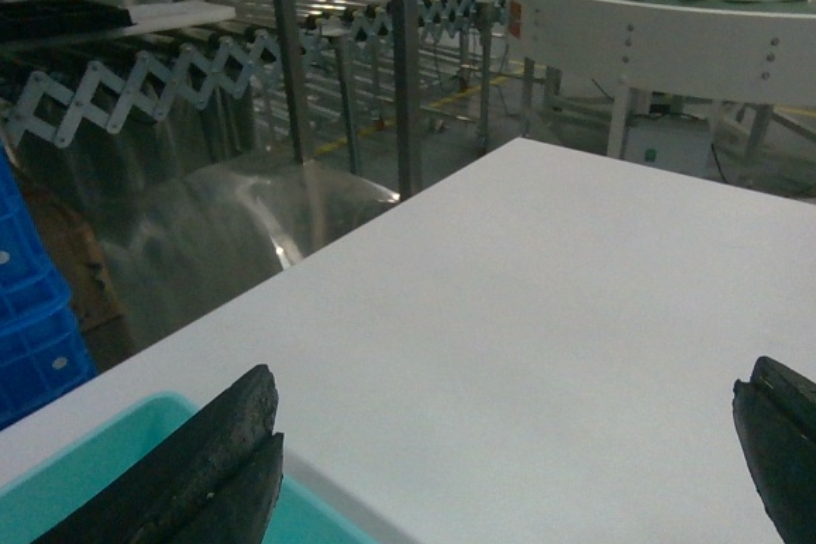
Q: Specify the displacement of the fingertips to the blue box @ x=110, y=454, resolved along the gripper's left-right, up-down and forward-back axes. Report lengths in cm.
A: 19.0 cm left, 17.1 cm down, 12.4 cm forward
